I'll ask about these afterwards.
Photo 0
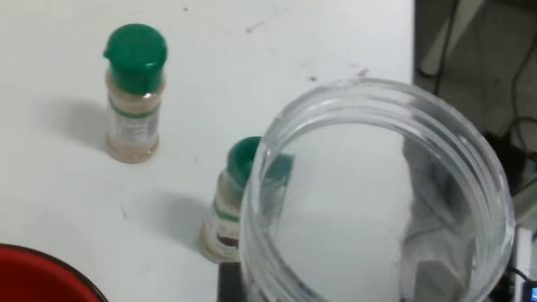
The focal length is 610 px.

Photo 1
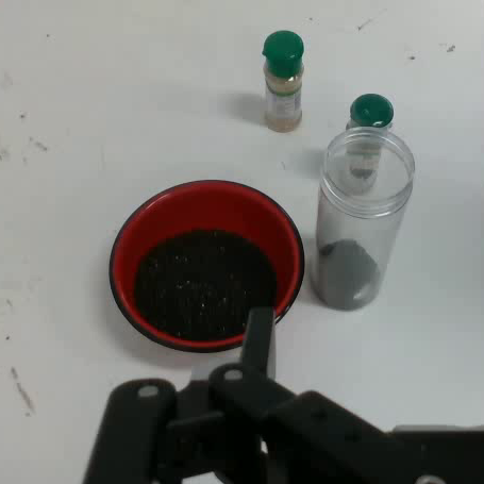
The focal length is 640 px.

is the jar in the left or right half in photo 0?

Left.

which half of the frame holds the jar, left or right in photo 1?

Right.

